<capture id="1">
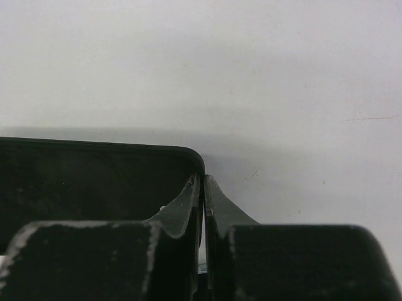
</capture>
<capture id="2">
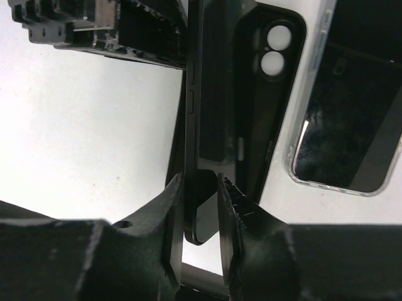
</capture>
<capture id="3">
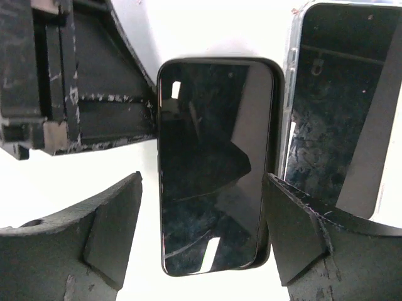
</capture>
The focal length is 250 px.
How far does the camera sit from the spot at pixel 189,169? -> Approximately 16 cm
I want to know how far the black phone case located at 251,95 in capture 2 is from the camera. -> Approximately 18 cm
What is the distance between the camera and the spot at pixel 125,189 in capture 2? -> Approximately 21 cm
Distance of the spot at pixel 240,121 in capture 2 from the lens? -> Approximately 17 cm
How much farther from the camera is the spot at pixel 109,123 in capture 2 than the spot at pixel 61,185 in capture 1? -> 3 cm
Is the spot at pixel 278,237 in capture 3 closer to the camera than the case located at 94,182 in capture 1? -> Yes
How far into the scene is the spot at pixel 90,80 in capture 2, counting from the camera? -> Approximately 19 cm
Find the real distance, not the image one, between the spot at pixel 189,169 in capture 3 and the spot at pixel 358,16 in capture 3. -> Approximately 14 cm
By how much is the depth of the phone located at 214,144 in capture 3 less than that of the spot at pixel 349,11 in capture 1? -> 9 cm
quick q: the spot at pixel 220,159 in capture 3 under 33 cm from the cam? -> Yes
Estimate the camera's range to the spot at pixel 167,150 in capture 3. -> Approximately 16 cm
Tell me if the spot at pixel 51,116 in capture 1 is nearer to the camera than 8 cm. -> No
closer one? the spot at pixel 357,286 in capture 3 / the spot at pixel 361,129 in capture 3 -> The spot at pixel 357,286 in capture 3
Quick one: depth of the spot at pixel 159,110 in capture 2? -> Approximately 19 cm
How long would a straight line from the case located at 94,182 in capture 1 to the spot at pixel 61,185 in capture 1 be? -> Approximately 2 cm
